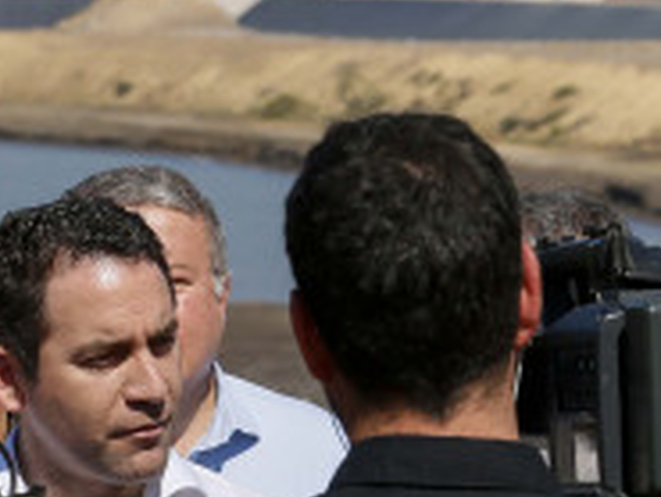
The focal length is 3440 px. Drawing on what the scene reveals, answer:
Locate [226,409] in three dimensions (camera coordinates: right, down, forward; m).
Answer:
(-0.20, 0.32, 6.88)

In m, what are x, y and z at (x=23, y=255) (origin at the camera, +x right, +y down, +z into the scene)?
(-0.49, 0.01, 5.54)

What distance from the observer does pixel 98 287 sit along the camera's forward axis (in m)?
5.49

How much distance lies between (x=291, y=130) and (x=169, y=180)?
73640mm

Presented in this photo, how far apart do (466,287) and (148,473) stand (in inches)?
79.5

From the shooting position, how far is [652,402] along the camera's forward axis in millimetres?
3689

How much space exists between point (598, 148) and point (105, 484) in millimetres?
69652

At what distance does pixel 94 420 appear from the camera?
545 cm

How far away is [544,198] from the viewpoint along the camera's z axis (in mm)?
6286

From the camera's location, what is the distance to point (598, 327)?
148 inches

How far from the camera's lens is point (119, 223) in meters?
5.58

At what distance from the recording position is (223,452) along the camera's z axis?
6823 mm

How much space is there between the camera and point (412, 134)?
11.7 feet

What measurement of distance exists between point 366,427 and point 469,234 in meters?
0.23

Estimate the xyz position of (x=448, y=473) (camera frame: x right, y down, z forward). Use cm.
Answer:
(12, 23, 351)

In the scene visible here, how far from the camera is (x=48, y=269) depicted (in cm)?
551
